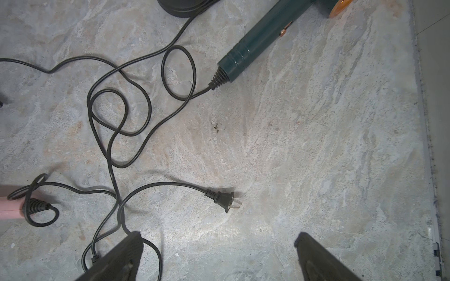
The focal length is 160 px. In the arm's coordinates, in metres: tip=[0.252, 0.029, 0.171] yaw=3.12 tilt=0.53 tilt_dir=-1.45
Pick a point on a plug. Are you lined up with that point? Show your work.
Plug: at (224, 199)
Going straight down, the gripper lands at: (227, 189)
Error right in the picture ≈ -0.005 m
Error up in the picture ≈ -0.012 m
Picture right, in the arm's axes = (cos(yaw), sin(yaw)) = (cos(3.12), sin(3.12)) = (-1.000, 0.022)
Picture up, in the arm's axes = (-sin(yaw), cos(yaw)) = (-0.022, -1.000)
Move = error right · picture right + error up · picture up = -0.005 · (-1.000, 0.022) + (-0.012) · (-0.022, -1.000) = (0.005, 0.012) m
Target = tip + move = (0.252, 0.029) + (0.005, 0.012) = (0.257, 0.041) m
Length of the move = √(0.005² + 0.012²) = 0.013 m
Lined up (within 0.02 m)? 0.013 < 0.02, so yes
